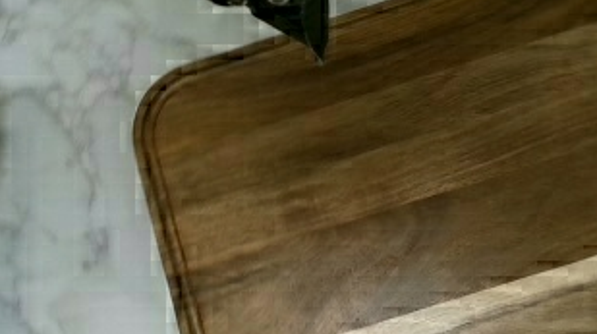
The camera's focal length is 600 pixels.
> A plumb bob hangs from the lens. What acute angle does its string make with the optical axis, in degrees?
13 deg
